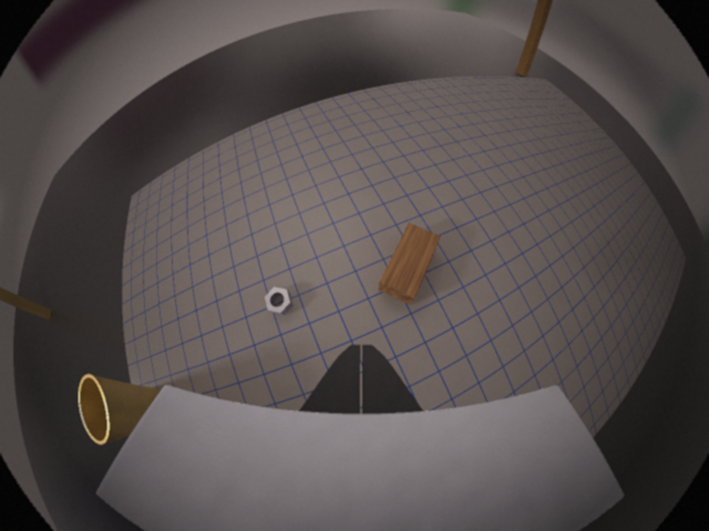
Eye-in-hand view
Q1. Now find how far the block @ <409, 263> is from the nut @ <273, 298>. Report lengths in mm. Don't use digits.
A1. One hundred forty-seven millimetres.

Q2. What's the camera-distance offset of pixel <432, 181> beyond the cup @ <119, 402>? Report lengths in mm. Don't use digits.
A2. One hundred seventy millimetres.

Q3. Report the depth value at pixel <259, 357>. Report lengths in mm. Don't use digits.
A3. Two hundred forty-one millimetres.

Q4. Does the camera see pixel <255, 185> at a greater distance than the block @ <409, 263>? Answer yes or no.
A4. Yes.

